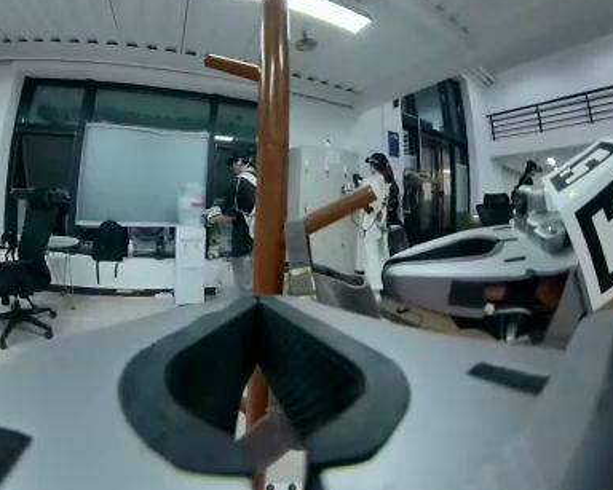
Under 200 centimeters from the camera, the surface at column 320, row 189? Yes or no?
No.
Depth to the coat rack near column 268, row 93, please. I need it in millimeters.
196 millimeters.
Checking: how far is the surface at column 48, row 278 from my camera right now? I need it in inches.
45.3 inches.
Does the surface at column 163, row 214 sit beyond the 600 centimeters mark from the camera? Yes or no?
No.
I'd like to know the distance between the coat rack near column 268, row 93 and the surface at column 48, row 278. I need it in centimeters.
204.4 centimeters.
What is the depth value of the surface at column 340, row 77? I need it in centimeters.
260.3 centimeters.
